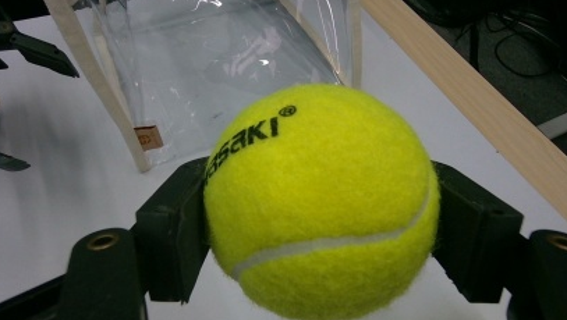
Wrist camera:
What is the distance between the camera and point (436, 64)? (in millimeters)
about 420 millimeters
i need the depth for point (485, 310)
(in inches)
about 9.9 inches
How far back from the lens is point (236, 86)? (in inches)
about 13.8 inches
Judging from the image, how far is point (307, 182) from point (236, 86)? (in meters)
about 0.307 meters
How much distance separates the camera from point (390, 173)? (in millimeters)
about 65 millimeters
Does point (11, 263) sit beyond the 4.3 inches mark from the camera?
yes
